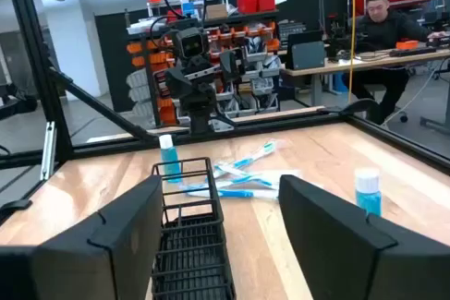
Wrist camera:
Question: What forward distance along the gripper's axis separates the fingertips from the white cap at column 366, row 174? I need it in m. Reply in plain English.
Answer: Still 0.180 m.

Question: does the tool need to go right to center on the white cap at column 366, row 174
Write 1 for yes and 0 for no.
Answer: 1

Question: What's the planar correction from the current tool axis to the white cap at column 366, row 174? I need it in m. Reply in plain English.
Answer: Go 0.171 m right and 0.093 m down.

